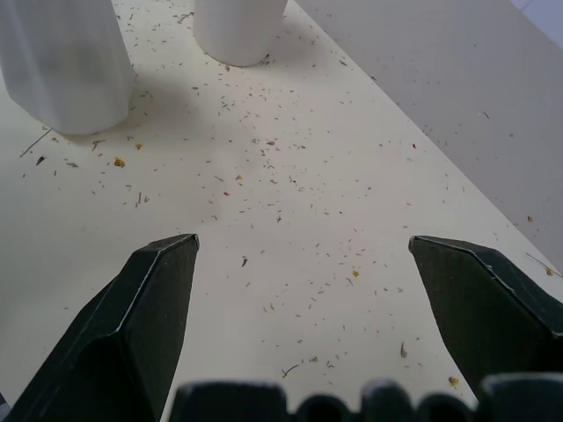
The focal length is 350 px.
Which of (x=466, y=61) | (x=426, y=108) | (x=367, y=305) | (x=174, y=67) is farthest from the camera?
(x=466, y=61)

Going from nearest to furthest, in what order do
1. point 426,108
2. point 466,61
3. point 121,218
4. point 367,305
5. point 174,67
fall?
1. point 121,218
2. point 367,305
3. point 174,67
4. point 426,108
5. point 466,61

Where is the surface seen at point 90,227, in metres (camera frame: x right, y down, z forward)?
(-0.124, 0.011, 0.227)

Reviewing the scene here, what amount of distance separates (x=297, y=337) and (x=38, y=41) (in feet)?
0.772

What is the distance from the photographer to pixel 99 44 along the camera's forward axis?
7.82 inches

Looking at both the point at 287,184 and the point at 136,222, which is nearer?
the point at 136,222

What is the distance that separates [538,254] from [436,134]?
16.4 centimetres

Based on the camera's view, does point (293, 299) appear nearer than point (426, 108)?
Yes

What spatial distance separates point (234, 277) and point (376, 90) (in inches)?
10.43

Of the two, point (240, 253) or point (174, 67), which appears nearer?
point (240, 253)

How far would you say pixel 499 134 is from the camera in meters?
0.423

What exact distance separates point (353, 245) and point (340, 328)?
6.9 centimetres

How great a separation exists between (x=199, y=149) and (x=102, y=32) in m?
0.105

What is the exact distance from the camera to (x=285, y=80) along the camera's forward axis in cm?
34.2

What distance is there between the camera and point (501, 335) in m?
0.069

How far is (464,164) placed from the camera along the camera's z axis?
37.9 cm

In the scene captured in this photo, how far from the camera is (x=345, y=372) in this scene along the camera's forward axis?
0.796 feet

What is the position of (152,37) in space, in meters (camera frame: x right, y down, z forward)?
(-0.113, -0.156, 0.310)

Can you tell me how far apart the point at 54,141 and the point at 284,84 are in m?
0.204

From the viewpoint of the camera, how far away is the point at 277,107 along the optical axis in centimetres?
32.4

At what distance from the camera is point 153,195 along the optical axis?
25.0cm

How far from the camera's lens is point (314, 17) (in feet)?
1.311

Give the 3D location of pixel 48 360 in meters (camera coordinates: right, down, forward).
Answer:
(-0.037, 0.024, 0.055)
